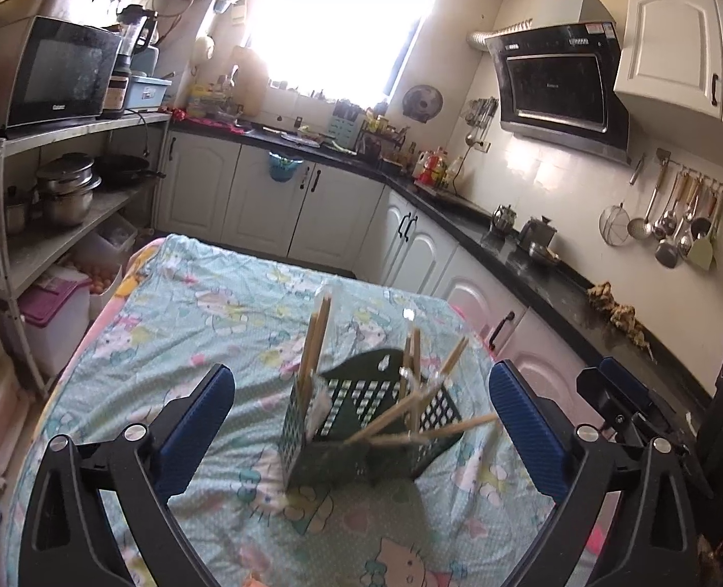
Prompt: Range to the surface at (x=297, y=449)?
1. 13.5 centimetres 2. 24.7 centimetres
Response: 2

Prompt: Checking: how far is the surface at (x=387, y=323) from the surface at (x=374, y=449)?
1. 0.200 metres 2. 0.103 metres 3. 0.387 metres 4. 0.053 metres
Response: 3

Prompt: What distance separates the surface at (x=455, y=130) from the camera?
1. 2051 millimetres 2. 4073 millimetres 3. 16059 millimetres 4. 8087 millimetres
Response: 1

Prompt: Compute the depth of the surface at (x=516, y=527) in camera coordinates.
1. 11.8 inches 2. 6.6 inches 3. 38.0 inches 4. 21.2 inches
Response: 1

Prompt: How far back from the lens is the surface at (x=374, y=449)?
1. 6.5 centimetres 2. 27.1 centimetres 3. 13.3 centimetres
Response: 2

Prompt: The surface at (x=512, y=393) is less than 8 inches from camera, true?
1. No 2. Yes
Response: 2

